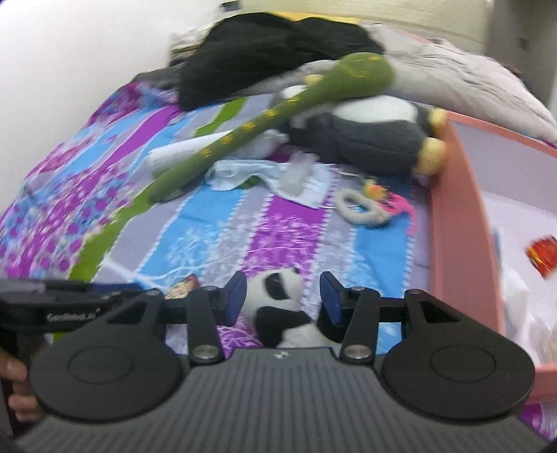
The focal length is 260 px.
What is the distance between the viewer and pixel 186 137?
491 mm

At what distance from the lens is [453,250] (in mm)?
202

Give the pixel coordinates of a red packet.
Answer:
(543, 251)

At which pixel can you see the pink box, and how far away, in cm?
(463,227), 18.7 cm

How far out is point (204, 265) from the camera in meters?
0.29

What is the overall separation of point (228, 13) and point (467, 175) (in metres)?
2.16

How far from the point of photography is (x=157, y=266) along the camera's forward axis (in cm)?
28.2

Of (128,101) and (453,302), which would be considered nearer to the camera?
(453,302)

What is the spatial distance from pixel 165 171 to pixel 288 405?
41.0cm

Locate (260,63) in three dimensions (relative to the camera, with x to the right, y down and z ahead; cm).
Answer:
(-5.4, -36.6, 54.7)

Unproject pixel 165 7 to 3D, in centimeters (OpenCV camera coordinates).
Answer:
(-83.6, -148.3, 124.8)

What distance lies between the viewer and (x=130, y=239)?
0.31 meters

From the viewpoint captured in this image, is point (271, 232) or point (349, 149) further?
point (349, 149)

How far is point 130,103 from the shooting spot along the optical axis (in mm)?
709

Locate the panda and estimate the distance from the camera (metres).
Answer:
(282, 307), 0.190 metres

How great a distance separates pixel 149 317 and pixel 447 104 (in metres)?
0.67

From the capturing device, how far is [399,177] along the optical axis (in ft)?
1.15

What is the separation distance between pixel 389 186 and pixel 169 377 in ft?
1.14

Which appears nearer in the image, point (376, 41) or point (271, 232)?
point (271, 232)

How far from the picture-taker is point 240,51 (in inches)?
20.55
